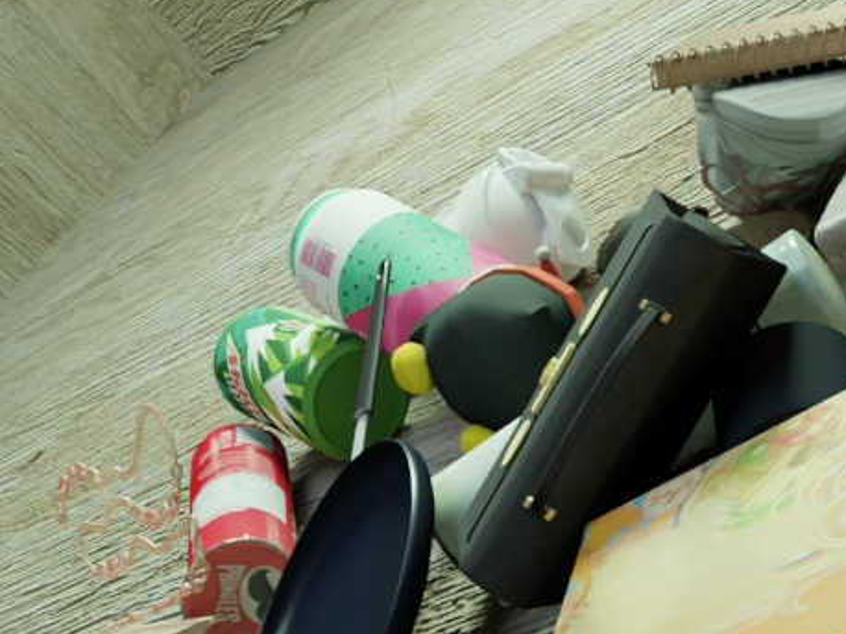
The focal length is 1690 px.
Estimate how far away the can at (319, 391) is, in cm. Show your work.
Opposite edges: (219, 336), (404, 423)
Real size ≈ 14.0 cm
Apparent size = √((404 - 219)² + (423 - 336)²) = 204 px
Depth = focal length · real size / apparent size = 1690 · 14.0 / 204 = 116.0 cm
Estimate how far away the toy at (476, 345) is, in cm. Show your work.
Opposite edges: (417, 394), (548, 266)
Real size ≈ 10.6 cm
Apparent size = √((548 - 417)² + (394 - 266)²) = 183 px
Depth = focal length · real size / apparent size = 1690 · 10.6 / 183 = 97.9 cm
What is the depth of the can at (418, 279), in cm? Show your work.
Opposite edges: (301, 212), (453, 296)
Real size ≈ 11.0 cm
Apparent size = √((453 - 301)² + (296 - 212)²) = 174 px
Depth = focal length · real size / apparent size = 1690 · 11.0 / 174 = 106.8 cm
